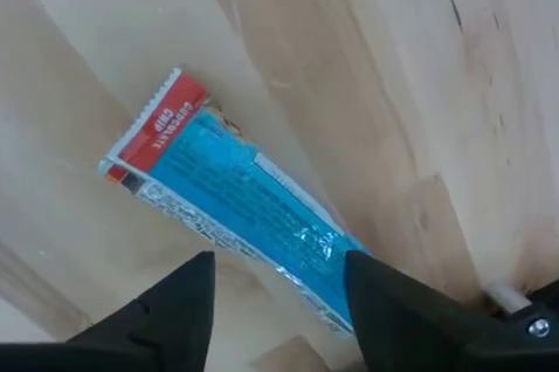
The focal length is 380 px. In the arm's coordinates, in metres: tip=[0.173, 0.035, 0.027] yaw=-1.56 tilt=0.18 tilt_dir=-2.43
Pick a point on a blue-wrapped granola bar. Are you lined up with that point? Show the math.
Blue-wrapped granola bar: at (233, 199)
Spot straight below the gripper: (267, 215)
Error right in the image: about -0.012 m
Error up in the image: about 0.006 m
Image right, in the arm's axes = (cos(yaw), sin(yaw)) = (cos(-1.56), sin(-1.56)) = (0.011, -1.000)
Image up, in the arm's axes = (-sin(yaw), cos(yaw)) = (1.000, 0.011)
Move = error right * image right + error up * image up = -0.012 * (0.011, -1.000) + 0.006 * (1.000, 0.011) = (0.006, 0.012) m
Goal = tip + move = (0.173, 0.035) + (0.006, 0.012) = (0.179, 0.047) m
Length of the move = sqrt(0.006^2 + 0.012^2) = 0.013 m
Lined up (within 0.02 m)? 0.013 < 0.02, so yes
